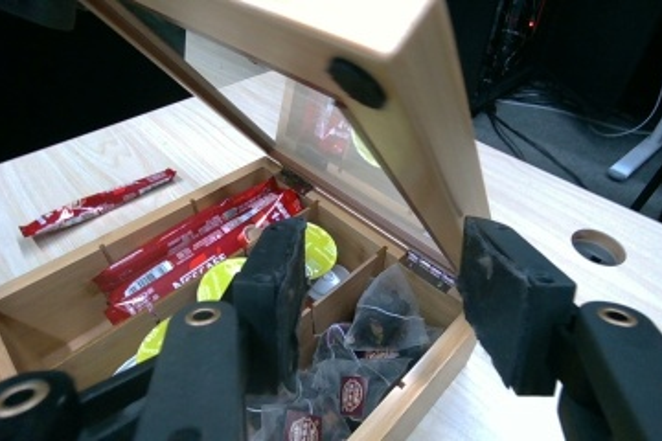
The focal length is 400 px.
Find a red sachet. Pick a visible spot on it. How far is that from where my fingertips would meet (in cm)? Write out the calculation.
Where the fingertips would meet: at (380, 243), depth ~ 11.2 cm
Red sachet: at (133, 298), depth ~ 24.9 cm
Forward = object depth - fingertip depth = 24.9 - 11.2 = 13.7 cm
Right of the fingertips ~ -14.4 cm
Down from the fingertips ~ 4.3 cm
Total distance = sqrt(forward**2 + right**2 + down**2) = sqrt(13.7**2 + (-14.4)**2 + 4.3**2) = 20.3 cm
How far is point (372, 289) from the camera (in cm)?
25.6
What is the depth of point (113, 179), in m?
0.449
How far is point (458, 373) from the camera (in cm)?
28.9
